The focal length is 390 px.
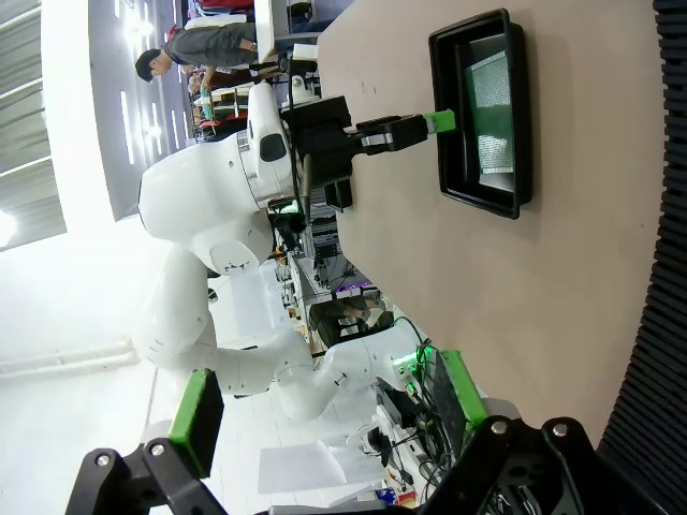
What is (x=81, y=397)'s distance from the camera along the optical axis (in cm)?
379.5

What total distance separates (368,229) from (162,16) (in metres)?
7.31

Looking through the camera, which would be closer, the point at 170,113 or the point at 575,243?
the point at 575,243

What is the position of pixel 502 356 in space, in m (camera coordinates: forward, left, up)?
(0.430, -0.187, -0.106)

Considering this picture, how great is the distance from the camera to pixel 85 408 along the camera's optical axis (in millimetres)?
3643

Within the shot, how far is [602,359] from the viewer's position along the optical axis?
0.912 ft

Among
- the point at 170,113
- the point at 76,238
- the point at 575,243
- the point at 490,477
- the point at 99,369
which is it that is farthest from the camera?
the point at 170,113

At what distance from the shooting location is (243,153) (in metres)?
0.34

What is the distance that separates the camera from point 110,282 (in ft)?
13.29

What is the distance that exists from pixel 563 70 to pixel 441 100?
0.521 feet

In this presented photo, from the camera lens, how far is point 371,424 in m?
1.39

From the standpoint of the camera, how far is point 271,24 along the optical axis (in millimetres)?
1581

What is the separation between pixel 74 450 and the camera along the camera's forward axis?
305.0cm

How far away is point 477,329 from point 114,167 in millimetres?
4650

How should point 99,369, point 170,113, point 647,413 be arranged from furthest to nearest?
point 170,113, point 99,369, point 647,413

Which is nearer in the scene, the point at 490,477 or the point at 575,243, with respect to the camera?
the point at 490,477

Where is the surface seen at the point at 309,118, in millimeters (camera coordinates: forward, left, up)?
(359, 35, 146)

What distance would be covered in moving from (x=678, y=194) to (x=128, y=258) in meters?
4.74

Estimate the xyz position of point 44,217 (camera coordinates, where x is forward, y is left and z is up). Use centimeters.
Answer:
(358.3, 356.2, 59.8)

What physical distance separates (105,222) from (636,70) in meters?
4.68

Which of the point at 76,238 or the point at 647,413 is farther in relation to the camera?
the point at 76,238

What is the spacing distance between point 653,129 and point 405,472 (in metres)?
1.21

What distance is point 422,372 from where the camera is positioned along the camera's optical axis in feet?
3.21
